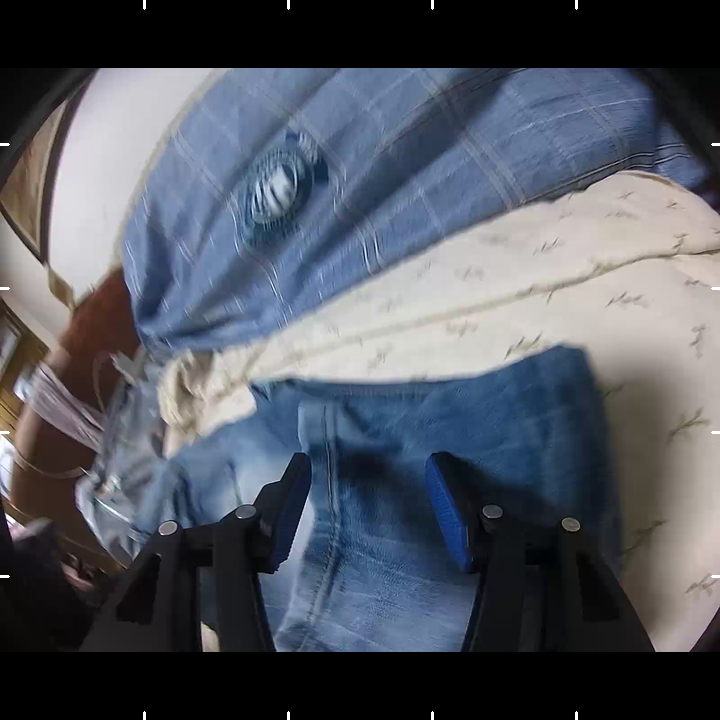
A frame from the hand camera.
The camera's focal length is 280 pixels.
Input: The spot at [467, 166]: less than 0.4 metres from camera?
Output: Yes.
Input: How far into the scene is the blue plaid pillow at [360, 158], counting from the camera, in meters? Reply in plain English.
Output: Depth: 0.220 metres.
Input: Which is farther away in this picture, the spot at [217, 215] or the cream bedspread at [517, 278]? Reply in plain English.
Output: It's the spot at [217, 215].
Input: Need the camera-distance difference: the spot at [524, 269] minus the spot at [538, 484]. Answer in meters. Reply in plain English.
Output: Around 0.065 metres deeper.
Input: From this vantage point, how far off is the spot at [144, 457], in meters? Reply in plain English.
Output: Roughly 0.376 metres from the viewpoint.
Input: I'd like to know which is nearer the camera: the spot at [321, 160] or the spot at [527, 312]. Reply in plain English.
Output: The spot at [527, 312].
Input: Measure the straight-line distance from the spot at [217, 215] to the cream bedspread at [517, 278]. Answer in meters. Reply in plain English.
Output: It's about 0.420 metres.
